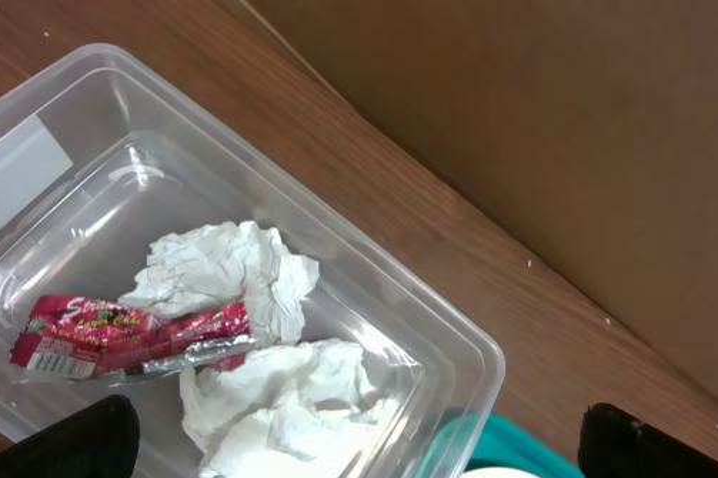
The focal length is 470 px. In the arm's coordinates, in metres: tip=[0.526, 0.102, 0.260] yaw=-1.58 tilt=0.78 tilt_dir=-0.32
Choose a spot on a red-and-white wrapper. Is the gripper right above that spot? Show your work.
Red-and-white wrapper: pixel (92, 337)
Where the gripper would land: (257, 400)
Offset right in the image: about -0.105 m
Offset up in the image: about 0.036 m
Image right, in the arm's axes = (cos(yaw), sin(yaw)) = (cos(-1.58), sin(-1.58)) = (-0.009, -1.000)
Image up, in the arm's axes = (-sin(yaw), cos(yaw)) = (1.000, -0.009)
Move = offset right * image right + offset up * image up = -0.105 * (-0.009, -1.000) + 0.036 * (1.000, -0.009) = (0.037, 0.105) m
Target = tip + move = (0.526, 0.102) + (0.037, 0.105) = (0.563, 0.207) m
Distance to move = sqrt(0.037^2 + 0.105^2) = 0.111 m
Lined up (within 0.02 m)? 0.111 >= 0.02, so no
